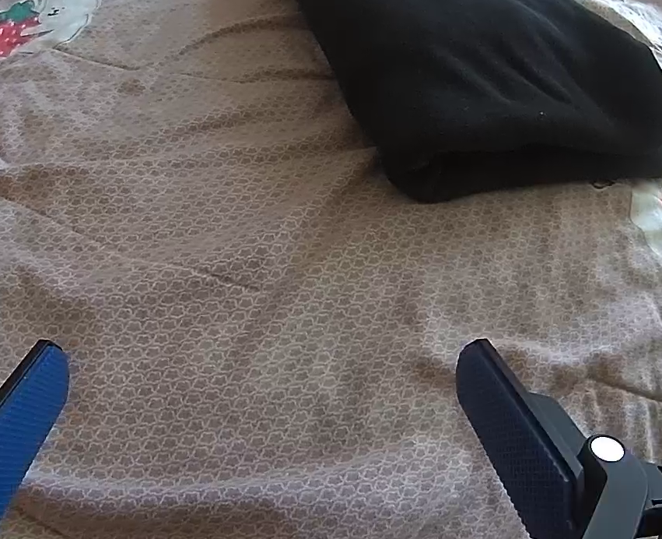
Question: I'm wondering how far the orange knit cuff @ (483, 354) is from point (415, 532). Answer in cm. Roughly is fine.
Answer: Not in this picture

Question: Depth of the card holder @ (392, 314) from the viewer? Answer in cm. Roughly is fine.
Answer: No card holder visible

Question: Estimate the true distance between the single black garment @ (478, 62) and point (246, 40). Answer in cm. Roughly is fine.
Answer: 14 centimeters

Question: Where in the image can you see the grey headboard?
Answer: Not in the image

